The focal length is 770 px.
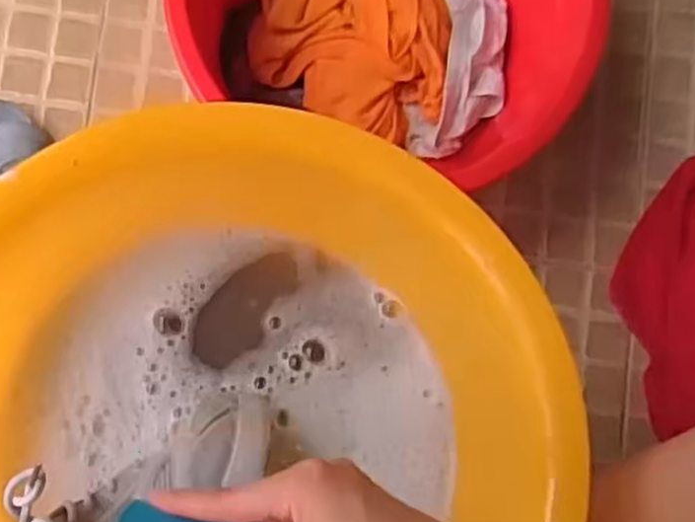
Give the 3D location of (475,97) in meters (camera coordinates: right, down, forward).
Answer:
(0.124, -0.160, 0.833)

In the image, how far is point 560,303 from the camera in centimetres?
86.0

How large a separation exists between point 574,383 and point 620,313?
455 mm

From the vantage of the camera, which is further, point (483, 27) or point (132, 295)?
point (483, 27)

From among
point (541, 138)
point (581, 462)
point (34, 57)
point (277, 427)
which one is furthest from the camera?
point (34, 57)

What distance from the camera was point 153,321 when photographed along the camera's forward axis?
1.625 ft

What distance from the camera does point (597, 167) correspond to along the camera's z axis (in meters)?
0.90

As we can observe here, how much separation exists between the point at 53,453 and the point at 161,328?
0.11 metres

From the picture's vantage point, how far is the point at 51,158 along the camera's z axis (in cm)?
41.5

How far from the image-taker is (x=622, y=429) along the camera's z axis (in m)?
0.83

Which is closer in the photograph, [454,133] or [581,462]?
[581,462]

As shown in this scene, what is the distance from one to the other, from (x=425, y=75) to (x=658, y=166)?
27.6cm

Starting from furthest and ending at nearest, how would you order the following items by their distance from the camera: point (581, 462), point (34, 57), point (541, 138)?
point (34, 57)
point (541, 138)
point (581, 462)

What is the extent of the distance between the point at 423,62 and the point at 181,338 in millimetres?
436

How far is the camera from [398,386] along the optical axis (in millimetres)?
514

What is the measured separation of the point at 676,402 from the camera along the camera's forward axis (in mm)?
815

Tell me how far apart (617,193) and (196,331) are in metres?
0.56

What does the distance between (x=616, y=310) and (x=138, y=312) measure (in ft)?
1.81

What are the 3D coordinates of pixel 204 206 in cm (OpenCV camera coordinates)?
(-9.6, -3.5, 51.2)

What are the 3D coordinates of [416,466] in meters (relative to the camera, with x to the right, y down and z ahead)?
(0.044, 0.135, 0.503)

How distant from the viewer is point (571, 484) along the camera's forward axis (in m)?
0.43

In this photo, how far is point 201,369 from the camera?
19.60 inches

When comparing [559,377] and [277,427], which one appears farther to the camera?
[277,427]
